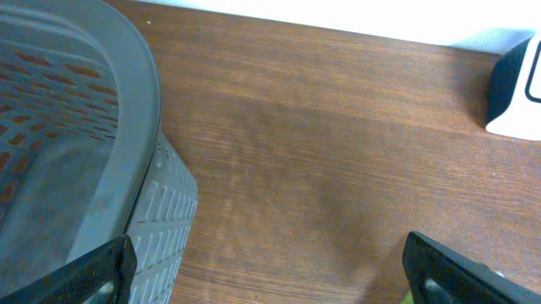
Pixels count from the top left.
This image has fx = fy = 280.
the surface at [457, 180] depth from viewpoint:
0.394 m
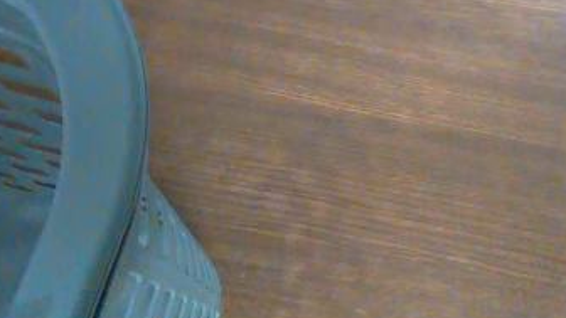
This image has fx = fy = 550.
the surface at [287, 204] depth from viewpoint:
0.413 m
